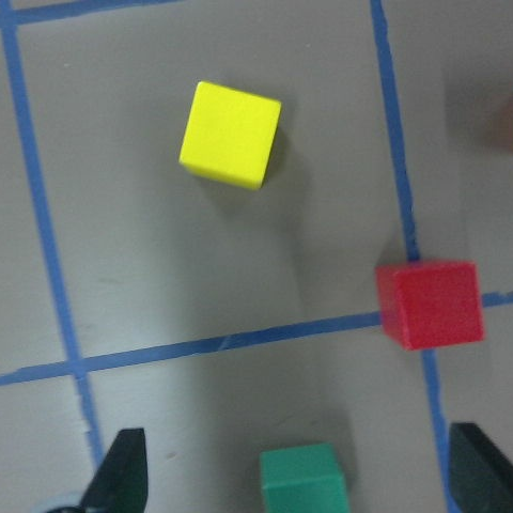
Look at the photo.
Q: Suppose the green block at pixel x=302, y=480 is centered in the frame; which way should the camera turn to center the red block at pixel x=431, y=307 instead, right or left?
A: Right.
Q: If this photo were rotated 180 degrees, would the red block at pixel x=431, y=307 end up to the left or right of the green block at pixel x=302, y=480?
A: Left.
